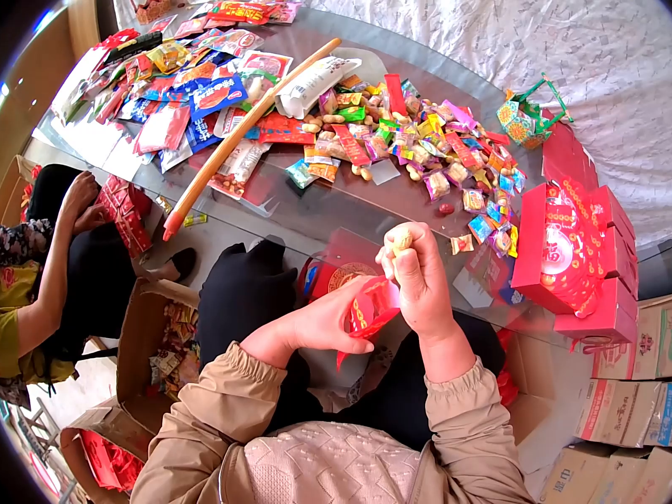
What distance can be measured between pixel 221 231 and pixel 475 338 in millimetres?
869

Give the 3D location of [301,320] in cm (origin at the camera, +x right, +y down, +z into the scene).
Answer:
(-4.5, 8.6, 31.9)

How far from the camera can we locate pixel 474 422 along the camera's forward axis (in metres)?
0.250

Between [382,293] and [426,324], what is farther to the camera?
[382,293]

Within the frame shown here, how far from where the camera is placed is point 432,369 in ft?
0.950

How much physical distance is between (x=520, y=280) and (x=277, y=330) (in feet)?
1.585

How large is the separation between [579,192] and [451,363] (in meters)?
0.563

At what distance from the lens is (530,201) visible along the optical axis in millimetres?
495

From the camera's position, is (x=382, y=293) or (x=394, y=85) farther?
(x=394, y=85)

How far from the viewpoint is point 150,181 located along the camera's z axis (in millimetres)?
856

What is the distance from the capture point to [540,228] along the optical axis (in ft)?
1.428

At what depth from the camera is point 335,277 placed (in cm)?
62.4

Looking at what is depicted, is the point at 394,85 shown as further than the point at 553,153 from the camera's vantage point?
No

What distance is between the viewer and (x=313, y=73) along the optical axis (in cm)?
42.6

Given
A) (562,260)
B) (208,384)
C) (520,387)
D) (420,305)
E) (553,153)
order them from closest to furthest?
1. (420,305)
2. (208,384)
3. (562,260)
4. (553,153)
5. (520,387)

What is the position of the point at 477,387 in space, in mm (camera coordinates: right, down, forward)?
(176, 173, 260)

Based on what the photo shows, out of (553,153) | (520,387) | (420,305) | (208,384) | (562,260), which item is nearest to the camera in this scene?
(420,305)

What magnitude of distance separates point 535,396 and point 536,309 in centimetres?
38.8

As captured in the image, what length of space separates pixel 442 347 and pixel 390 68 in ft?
2.924

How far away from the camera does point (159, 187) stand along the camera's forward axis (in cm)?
85.9

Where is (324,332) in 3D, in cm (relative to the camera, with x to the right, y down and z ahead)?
(-1.5, 9.9, 30.8)

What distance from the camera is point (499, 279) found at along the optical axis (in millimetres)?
1026

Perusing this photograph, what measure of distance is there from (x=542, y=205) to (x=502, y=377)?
2.216 ft
